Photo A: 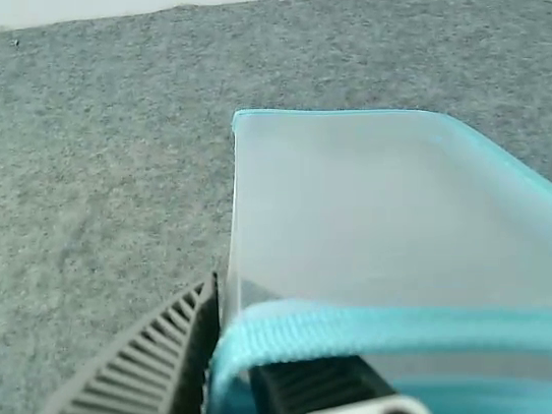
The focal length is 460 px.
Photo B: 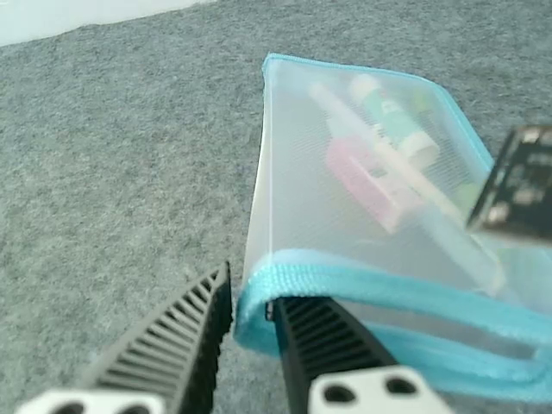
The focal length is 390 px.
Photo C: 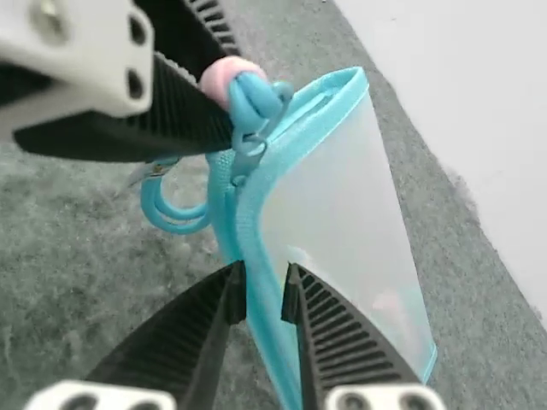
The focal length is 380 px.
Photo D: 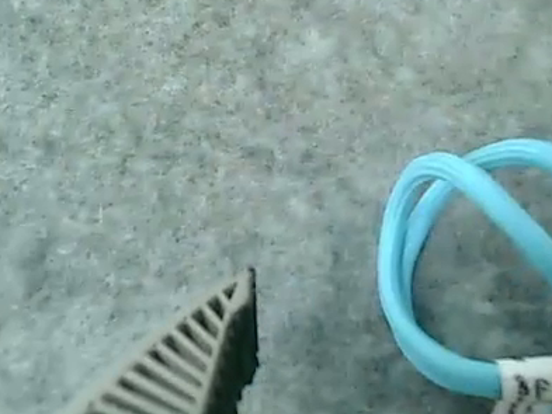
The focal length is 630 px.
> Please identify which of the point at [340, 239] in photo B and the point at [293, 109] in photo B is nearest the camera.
point at [340, 239] in photo B
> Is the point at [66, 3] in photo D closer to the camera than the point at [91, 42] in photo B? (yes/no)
yes
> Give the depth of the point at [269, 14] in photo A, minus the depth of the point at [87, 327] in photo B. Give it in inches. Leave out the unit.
6.1
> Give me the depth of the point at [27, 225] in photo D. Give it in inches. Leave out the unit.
6.8
